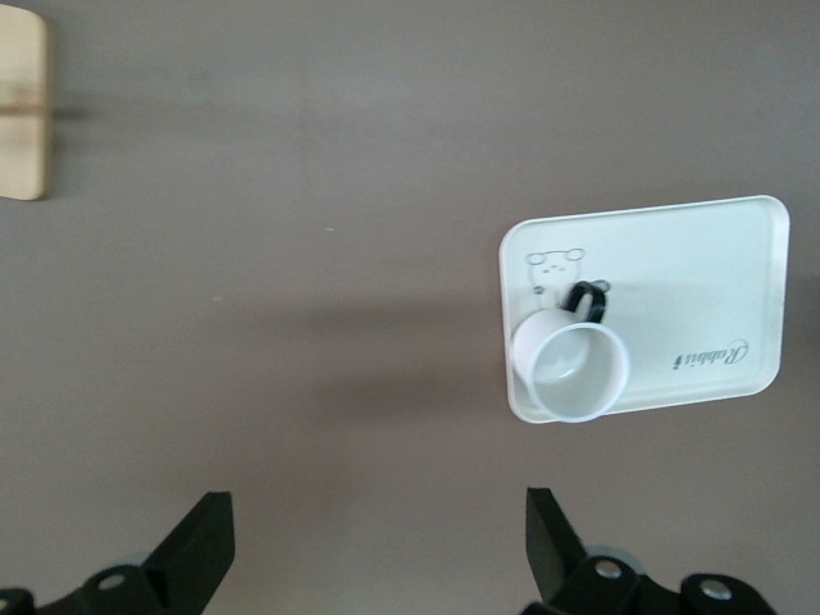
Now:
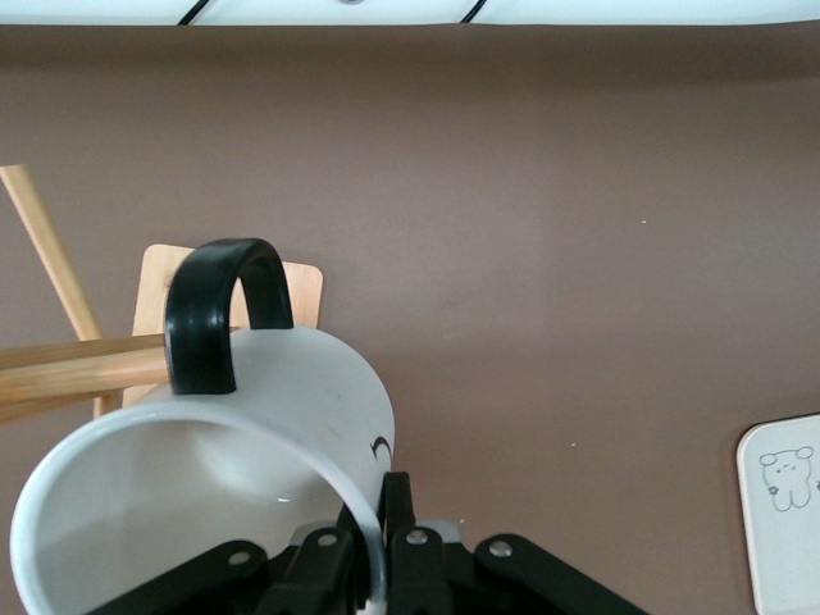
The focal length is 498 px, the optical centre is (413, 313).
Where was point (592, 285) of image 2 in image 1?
[351, 56]
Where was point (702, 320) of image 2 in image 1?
[475, 105]
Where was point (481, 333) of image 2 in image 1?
[227, 104]
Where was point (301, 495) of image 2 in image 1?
out of view
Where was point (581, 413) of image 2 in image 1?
[337, 196]
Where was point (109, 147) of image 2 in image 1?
out of view
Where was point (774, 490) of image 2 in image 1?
[540, 289]
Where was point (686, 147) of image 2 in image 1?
out of view
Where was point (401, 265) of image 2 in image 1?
[136, 21]
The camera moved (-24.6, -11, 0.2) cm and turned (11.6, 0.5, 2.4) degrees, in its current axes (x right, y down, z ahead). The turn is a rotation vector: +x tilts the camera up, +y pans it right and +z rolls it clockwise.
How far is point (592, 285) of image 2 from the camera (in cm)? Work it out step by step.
In image 1: (351, 56)
Lens distortion: small
With the camera's turn undone = (351, 56) rotated by (-11.6, -0.5, -2.4) degrees = (344, 175)
Disparity in x = 344 − 592 = -248 px
Pixels from centre = 344 − 413 = -69 px
Depth = (focal length × move right − pixels from centre × move ahead) / disparity = (498 × (-24.6) − (-69) × 0.2) / (-248) = (-12250.8 − (-13.8)) / (-248) = -12237 / (-248) = 49.3 cm
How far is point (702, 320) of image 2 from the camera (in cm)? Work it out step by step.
In image 1: (475, 105)
Lens distortion: small
With the camera's turn undone = (475, 105) rotated by (-11.6, -0.5, -2.4) degrees = (461, 214)
Disparity in x = 461 − 702 = -241 px
Pixels from centre = 461 − 413 = 48 px
Depth = (focal length × move right − pixels from centre × move ahead) / disparity = (498 × (-24.6) − 48 × 0.2) / (-241) = (-12250.8 − 9.6) / (-241) = -12260.4 / (-241) = 50.9 cm
